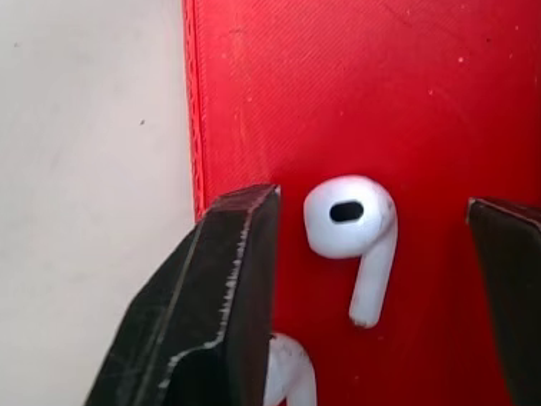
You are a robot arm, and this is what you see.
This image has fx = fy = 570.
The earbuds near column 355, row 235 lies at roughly 10.0 centimetres from the camera.
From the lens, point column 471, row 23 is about 10.2 centimetres away.
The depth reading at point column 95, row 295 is 11.7 centimetres.
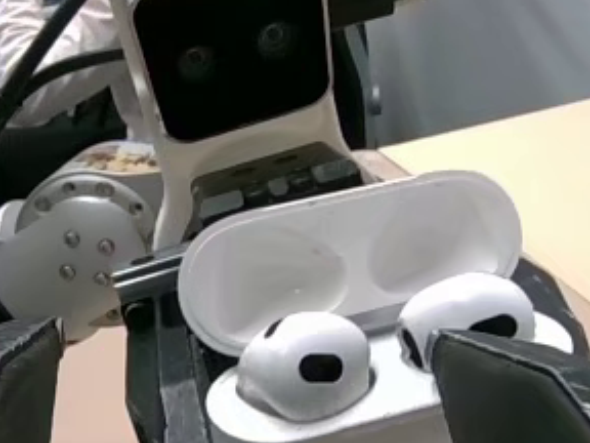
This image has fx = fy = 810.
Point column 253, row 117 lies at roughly 17.8 centimetres from the camera.
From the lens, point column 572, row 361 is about 8.2 centimetres away.
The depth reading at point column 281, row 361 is 11.3 centimetres.
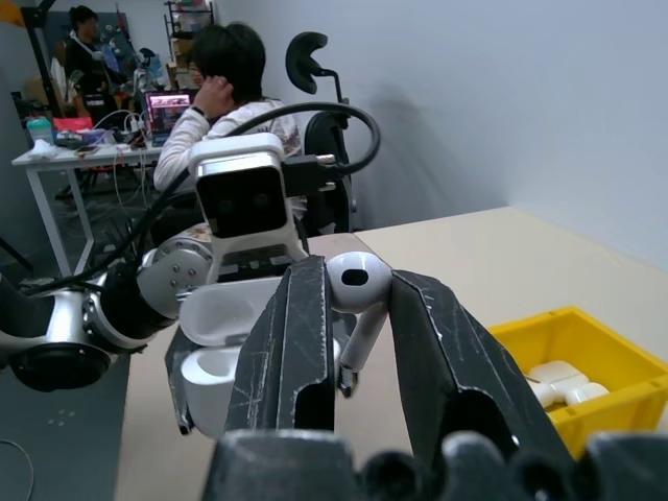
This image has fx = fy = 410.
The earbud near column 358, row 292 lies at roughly 9.5 centimetres from the camera.
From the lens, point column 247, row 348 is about 6.6 centimetres away.
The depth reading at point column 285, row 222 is 21.3 centimetres.
